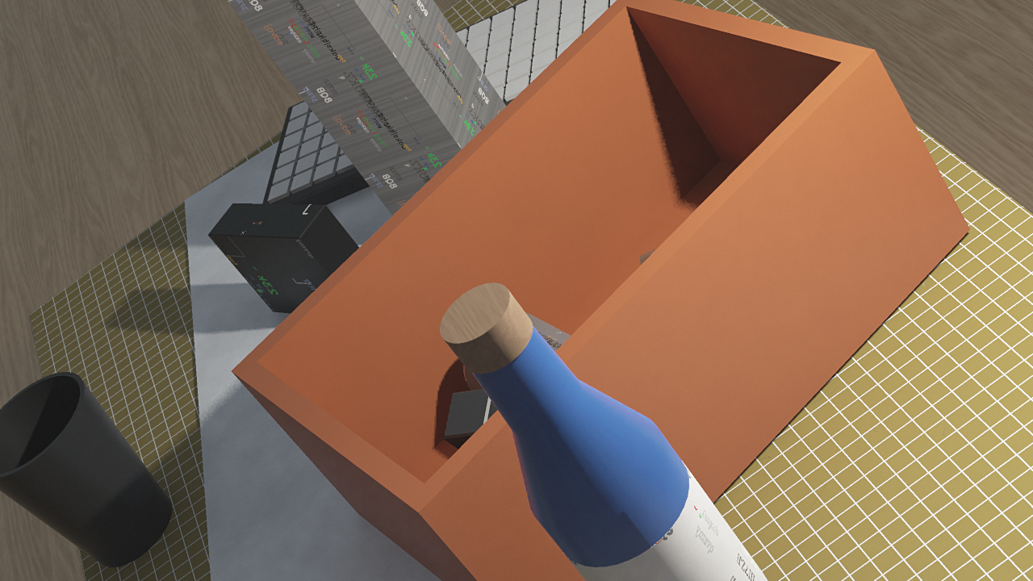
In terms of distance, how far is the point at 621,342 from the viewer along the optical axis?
84.8 cm

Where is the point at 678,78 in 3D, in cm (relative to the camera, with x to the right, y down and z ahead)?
(8.9, -11.7, 105.0)

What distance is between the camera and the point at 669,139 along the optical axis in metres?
1.070

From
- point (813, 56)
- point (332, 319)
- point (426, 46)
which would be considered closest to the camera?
point (813, 56)

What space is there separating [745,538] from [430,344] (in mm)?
225

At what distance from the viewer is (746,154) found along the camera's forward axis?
105.9cm

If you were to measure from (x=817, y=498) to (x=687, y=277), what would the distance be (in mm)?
120

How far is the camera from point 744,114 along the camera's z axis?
40.08 inches

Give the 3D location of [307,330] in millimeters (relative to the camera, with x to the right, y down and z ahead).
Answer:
(-107, 21, 980)

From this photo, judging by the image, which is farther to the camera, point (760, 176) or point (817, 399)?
point (817, 399)

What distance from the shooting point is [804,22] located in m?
2.366

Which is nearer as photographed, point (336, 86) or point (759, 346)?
point (759, 346)

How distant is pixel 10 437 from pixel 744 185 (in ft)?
1.644

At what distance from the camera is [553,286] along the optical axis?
3.461 feet

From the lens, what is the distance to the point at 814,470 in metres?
0.888

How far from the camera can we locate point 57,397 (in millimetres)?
1129

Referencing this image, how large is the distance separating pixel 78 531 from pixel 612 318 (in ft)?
1.367
